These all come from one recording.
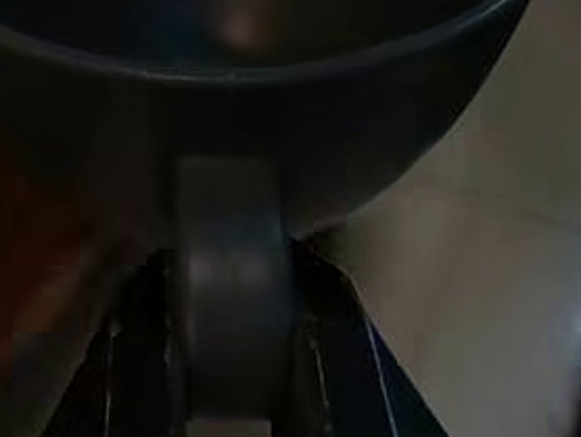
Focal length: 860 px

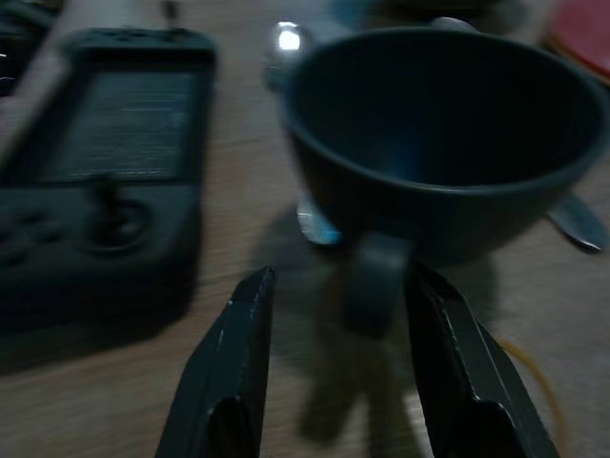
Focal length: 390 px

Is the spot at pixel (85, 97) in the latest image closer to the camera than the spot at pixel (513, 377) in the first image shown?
yes
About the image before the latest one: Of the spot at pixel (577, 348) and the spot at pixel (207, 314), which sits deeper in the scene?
the spot at pixel (577, 348)
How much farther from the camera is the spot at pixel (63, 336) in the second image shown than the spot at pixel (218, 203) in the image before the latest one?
0.046 metres
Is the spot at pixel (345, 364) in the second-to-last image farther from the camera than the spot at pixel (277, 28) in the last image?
no
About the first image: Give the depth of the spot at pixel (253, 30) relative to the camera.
about 0.180 metres
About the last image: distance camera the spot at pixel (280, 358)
about 0.133 metres
